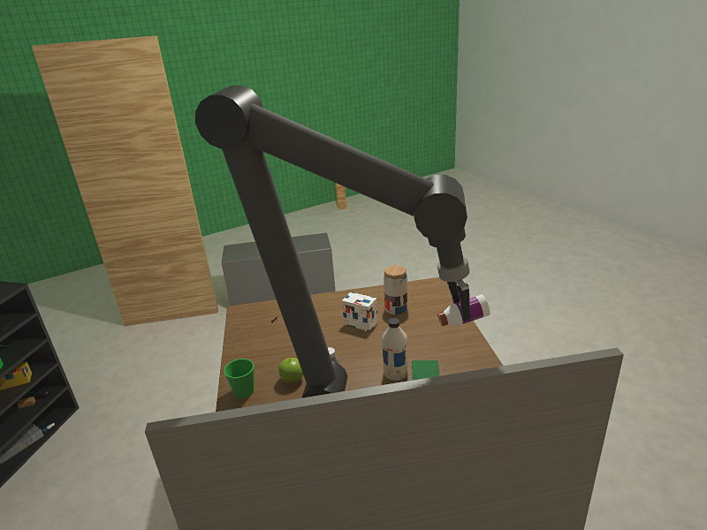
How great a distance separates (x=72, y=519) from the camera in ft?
6.181

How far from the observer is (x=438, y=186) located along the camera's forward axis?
95.5cm

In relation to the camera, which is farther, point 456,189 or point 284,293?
point 284,293

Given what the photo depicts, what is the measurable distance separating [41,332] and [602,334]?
267.6cm

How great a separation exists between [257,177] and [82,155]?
1981mm

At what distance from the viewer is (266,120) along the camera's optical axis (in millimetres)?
936

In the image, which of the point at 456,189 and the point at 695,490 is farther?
the point at 695,490

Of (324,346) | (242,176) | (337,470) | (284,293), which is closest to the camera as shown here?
(337,470)

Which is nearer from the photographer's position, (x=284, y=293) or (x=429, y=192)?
(x=429, y=192)

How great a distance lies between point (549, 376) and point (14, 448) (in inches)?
88.52

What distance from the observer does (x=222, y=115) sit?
3.000ft

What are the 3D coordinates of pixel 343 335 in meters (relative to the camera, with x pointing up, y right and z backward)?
(-0.223, -0.032, -1.622)

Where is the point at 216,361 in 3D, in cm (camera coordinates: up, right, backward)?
(-50.4, -71.1, -266.1)

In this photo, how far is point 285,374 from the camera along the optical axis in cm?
140.0

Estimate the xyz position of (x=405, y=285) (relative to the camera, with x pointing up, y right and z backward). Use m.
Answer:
(-0.067, 0.168, -1.660)

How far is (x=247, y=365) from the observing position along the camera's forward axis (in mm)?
1415

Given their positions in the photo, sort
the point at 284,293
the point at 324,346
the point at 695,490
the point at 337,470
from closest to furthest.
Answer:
1. the point at 337,470
2. the point at 284,293
3. the point at 324,346
4. the point at 695,490

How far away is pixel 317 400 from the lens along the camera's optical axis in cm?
85.1

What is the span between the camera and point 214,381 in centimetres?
252.5

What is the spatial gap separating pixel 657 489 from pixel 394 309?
1173 millimetres

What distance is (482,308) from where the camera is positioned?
3.539ft

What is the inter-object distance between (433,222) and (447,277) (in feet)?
0.455

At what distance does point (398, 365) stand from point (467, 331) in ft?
1.033
